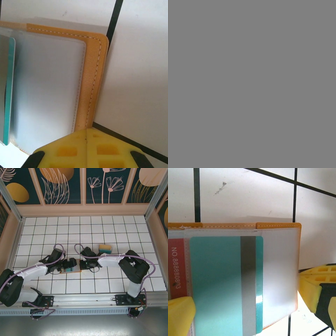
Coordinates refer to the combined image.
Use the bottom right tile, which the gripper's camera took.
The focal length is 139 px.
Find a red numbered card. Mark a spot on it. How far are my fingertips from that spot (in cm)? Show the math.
Where the fingertips would meet: at (261, 303), depth ≈ 9.4 cm
Red numbered card: at (176, 269), depth ≈ 8.5 cm
Forward = object depth - fingertip depth = 8.5 - 9.4 = -0.9 cm
Right of the fingertips ≈ -5.3 cm
Down from the fingertips ≈ -2.4 cm
Distance = √(forward² + right² + down²) = √((-0.9)² + (-5.3)² + (-2.4)²) = 5.9 cm
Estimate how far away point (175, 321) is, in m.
0.076
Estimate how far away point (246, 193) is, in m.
0.120
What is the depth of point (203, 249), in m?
0.090
